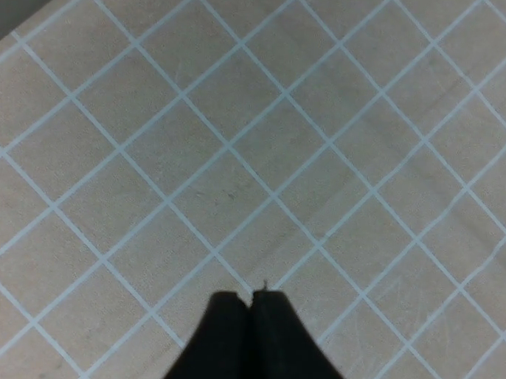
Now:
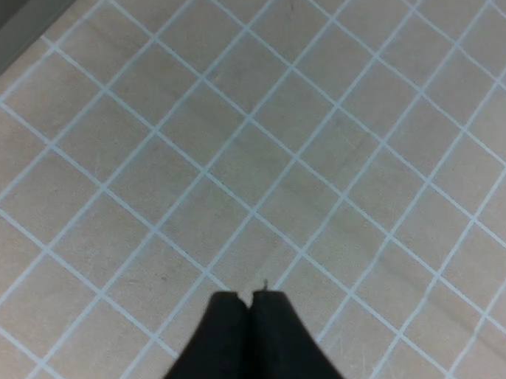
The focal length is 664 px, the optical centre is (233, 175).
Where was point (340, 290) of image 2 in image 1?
[406, 235]
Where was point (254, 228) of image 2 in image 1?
[328, 159]
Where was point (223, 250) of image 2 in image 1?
[294, 176]
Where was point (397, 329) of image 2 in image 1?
[459, 282]
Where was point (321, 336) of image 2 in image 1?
[378, 279]
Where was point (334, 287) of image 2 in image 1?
[401, 231]
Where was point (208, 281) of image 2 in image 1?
[274, 205]
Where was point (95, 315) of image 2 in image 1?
[159, 221]
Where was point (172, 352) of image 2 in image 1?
[230, 269]
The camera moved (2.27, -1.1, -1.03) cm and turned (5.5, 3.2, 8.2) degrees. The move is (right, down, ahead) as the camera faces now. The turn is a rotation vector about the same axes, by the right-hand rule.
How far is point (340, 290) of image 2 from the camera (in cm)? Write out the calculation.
Match in image 1: (406, 235)
Lens distortion: small
Corrected for the turn = (406, 235) rotated by (-5.5, -3.2, -8.2) degrees = (380, 276)
Parallax in x = 380 - 340 = 40 px
Pixels from centre = 380 - 233 = 147 px
Depth = (focal length * move right - pixels from centre * move ahead) / parallax = (664 * 2.27 - 147 * (-1.03)) / 40 = (1507.28 - (-151.41)) / 40 = 1658.69 / 40 = 41.5 cm
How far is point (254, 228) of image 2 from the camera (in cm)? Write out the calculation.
Match in image 1: (328, 159)
Lens distortion: small
Corrected for the turn = (328, 159) rotated by (-5.5, -3.2, -8.2) degrees = (292, 212)
Parallax in x = 292 - 254 = 38 px
Pixels from centre = 292 - 233 = 59 px
Depth = (focal length * move right - pixels from centre * move ahead) / parallax = (664 * 2.27 - 59 * (-1.03)) / 38 = (1507.28 - (-60.77)) / 38 = 1568.05 / 38 = 41.3 cm
